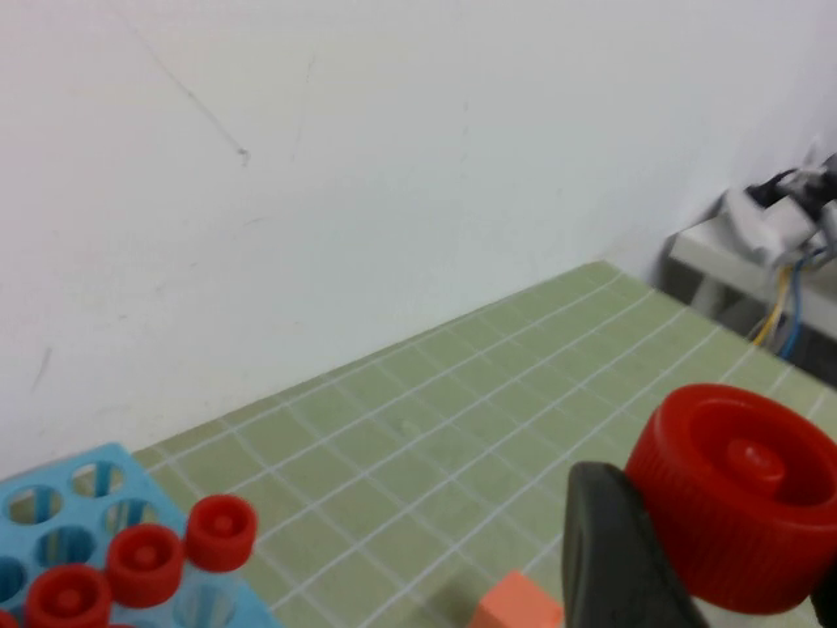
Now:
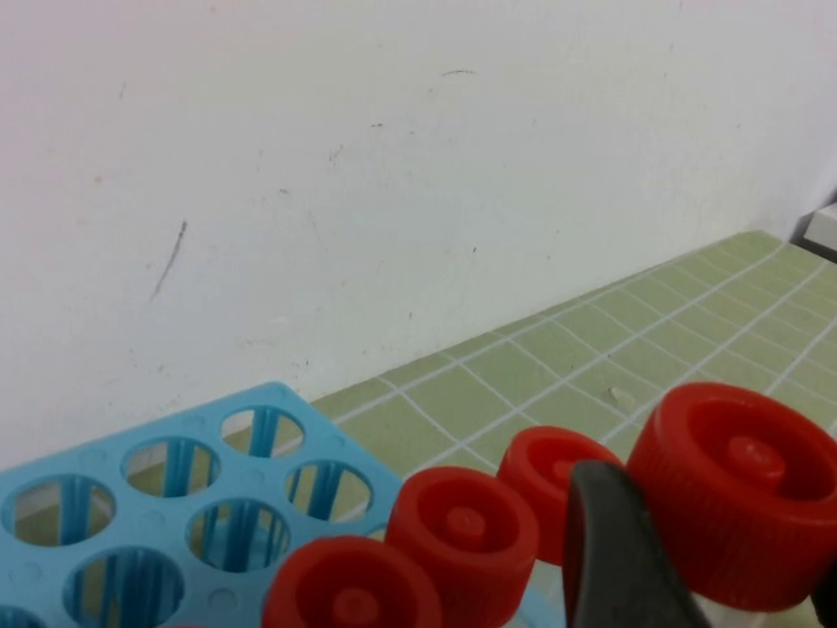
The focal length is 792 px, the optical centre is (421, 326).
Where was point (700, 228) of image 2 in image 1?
[530, 271]
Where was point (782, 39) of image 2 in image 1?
[580, 128]
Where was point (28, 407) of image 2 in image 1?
out of view
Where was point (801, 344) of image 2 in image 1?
[583, 374]
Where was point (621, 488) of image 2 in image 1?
on the gripper
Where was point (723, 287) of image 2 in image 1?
[543, 321]
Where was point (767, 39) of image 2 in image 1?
[560, 133]
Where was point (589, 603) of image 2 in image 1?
on the gripper
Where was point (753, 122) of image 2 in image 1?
[566, 189]
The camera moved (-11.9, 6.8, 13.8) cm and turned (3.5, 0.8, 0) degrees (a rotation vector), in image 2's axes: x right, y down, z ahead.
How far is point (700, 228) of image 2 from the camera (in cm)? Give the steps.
Same point in image 1: (530, 271)
Lens distortion: small
Corrected for the turn = (530, 271) rotated by (-3.5, -0.8, 0) degrees = (519, 320)
Disparity in x = 519 − 700 = -181 px
Pixels from centre = 519 − 421 = 98 px
Depth = (focal length × move right − pixels from centre × move ahead) / disparity = (792 × (-11.9) − 98 × 13.8) / (-181) = (-9424.8 − 1352.4) / (-181) = -10777.2 / (-181) = 59.5 cm
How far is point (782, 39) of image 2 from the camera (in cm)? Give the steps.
Same point in image 1: (580, 128)
Lens distortion: small
Corrected for the turn = (580, 128) rotated by (-3.5, -0.8, 0) degrees = (567, 179)
Disparity in x = 567 − 782 = -215 px
Pixels from centre = 567 − 421 = 146 px
Depth = (focal length × move right − pixels from centre × move ahead) / disparity = (792 × (-11.9) − 146 × 13.8) / (-215) = (-9424.8 − 2014.8) / (-215) = -11439.6 / (-215) = 53.2 cm
